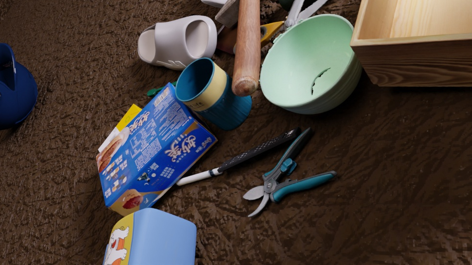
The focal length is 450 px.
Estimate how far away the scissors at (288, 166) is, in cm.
60.2
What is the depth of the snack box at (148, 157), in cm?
79.1
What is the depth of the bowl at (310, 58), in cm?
63.0
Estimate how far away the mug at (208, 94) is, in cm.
74.9
